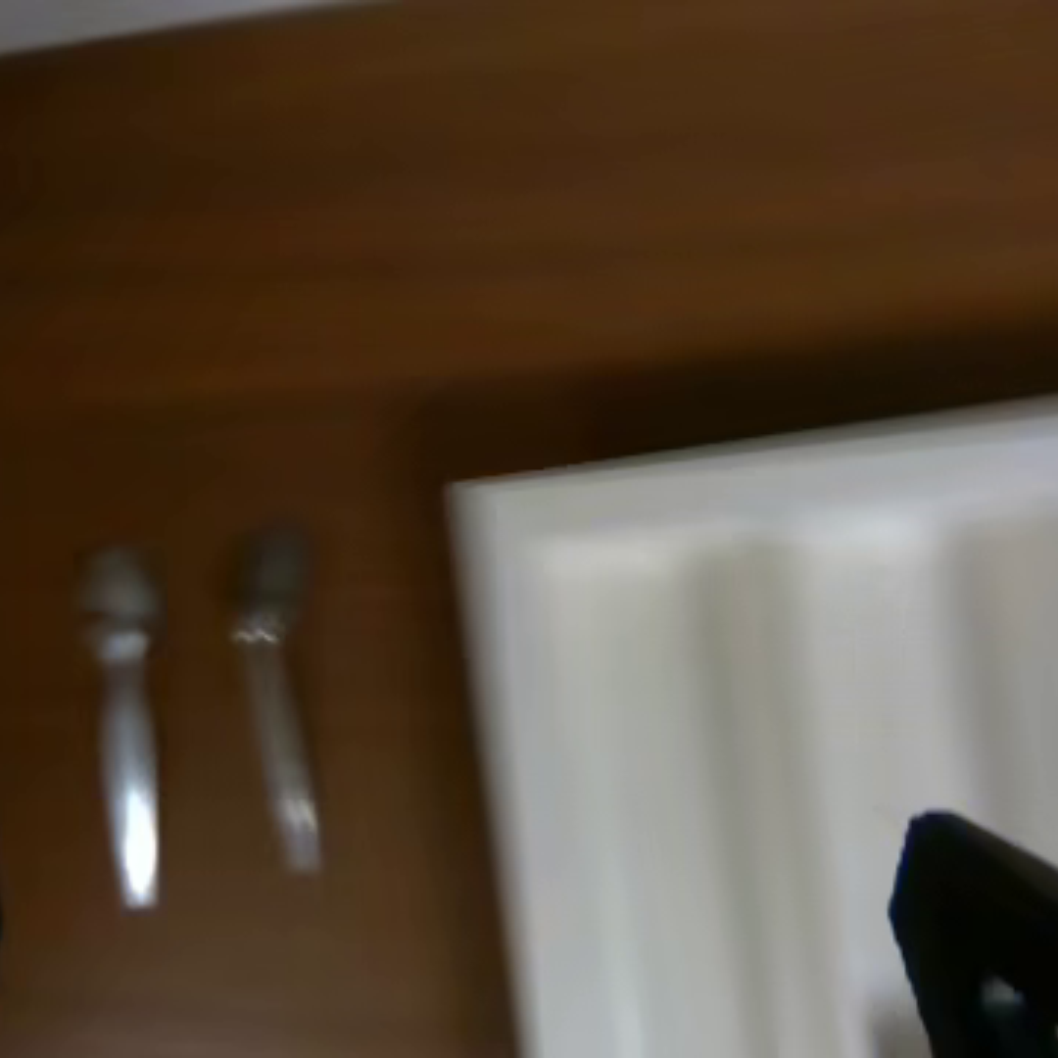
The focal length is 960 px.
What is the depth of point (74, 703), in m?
0.376
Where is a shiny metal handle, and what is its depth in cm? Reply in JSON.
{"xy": [263, 659], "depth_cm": 36.1}
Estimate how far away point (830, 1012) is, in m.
0.313
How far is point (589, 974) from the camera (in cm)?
32.9
